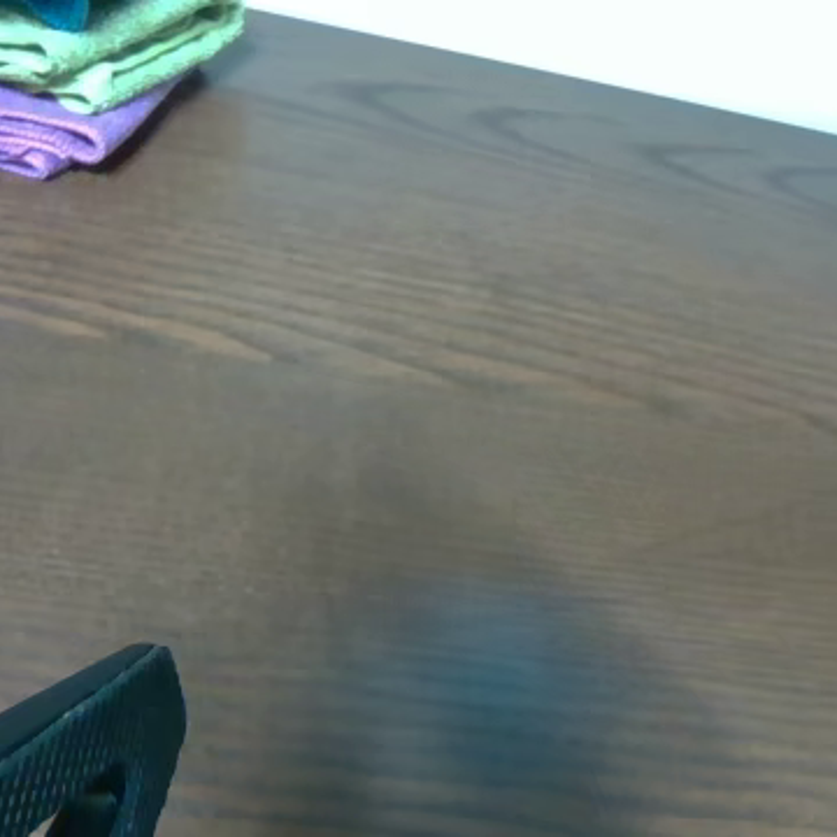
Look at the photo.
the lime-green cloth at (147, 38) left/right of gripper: Left.
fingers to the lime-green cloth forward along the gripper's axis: 36.1 cm.
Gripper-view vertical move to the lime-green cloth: Up.
